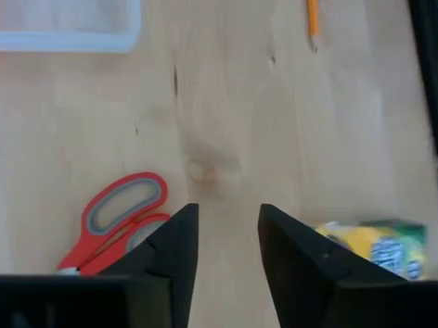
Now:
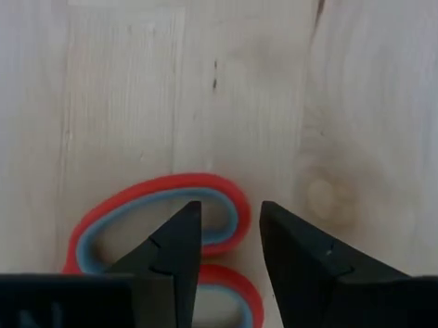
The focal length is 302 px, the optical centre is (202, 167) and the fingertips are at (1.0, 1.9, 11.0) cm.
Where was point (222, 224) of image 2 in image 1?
[153, 194]
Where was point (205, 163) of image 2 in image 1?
[140, 166]
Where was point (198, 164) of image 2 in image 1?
[137, 167]
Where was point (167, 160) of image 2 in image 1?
[122, 168]
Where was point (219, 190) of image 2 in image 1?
[151, 178]
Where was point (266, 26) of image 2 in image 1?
[154, 100]
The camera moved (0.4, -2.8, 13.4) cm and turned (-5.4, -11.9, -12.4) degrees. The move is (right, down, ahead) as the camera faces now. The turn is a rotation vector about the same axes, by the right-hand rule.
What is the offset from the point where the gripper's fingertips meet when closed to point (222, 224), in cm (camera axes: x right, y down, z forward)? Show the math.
In image 1: (153, 194)
Lens distortion: small
With the camera's turn undone = (153, 194) rotated by (5.4, 11.9, 12.4) degrees = (214, 161)
Disparity in y = 161 - 224 = -63 px
Pixels from centre = 161 - 167 = -6 px
Depth = (focal length * move down - pixels from centre * move ahead) / disparity = (302 * (-2.8) - (-6) * 13.4) / (-63) = (-845.6 - (-80.4)) / (-63) = -765.2 / (-63) = 12.1 cm
Right of the camera = (x - centre x) * depth / focal length = (222 - 202) * 12.1 / 302 = 0.8 cm
Down from the camera = (y - centre y) * depth / focal length = (224 - 167) * 12.1 / 302 = 2.3 cm
Offset = (right, down, depth) - fingertips = (0.8, 2.3, 12.1) - (1.0, 1.9, 11.0) = (-0.2, 0.4, 1.1) cm
Would closing now pinch that exact spot? maybe
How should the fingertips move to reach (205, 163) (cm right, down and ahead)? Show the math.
In image 1: (140, 166)
Lens distortion: small
With the camera's turn undone = (140, 166) rotated by (5.4, 11.9, 12.4) degrees = (208, 131)
Disparity in y = 131 - 163 = -32 px
Pixels from centre = 131 - 167 = -36 px
Depth = (focal length * move down - pixels from centre * move ahead) / disparity = (302 * (-2.8) - (-36) * 13.4) / (-32) = (-845.6 - (-482.4)) / (-32) = -363.2 / (-32) = 11.3 cm
Right of the camera = (x - centre x) * depth / focal length = (205 - 202) * 11.3 / 302 = 0.1 cm
Down from the camera = (y - centre y) * depth / focal length = (163 - 167) * 11.3 / 302 = -0.1 cm
Offset = (right, down, depth) - fingertips = (0.1, -0.1, 11.3) - (1.0, 1.9, 11.0) = (-0.9, -2.0, 0.3) cm
Would closing now pinch that exact spot? no
